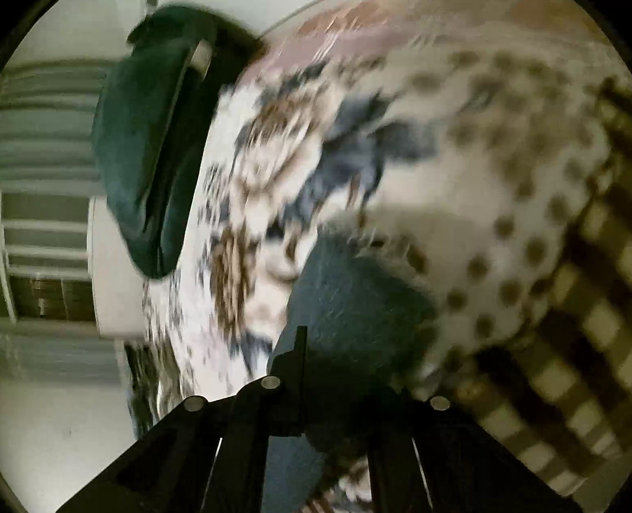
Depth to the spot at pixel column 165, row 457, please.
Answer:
approximately 4.4 cm
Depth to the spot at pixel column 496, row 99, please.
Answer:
approximately 9.7 cm
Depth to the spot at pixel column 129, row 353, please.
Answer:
approximately 56.8 cm
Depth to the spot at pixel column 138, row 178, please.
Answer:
approximately 40.1 cm
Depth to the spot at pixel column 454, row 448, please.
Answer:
approximately 4.8 cm
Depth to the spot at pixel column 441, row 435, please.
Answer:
approximately 5.5 cm
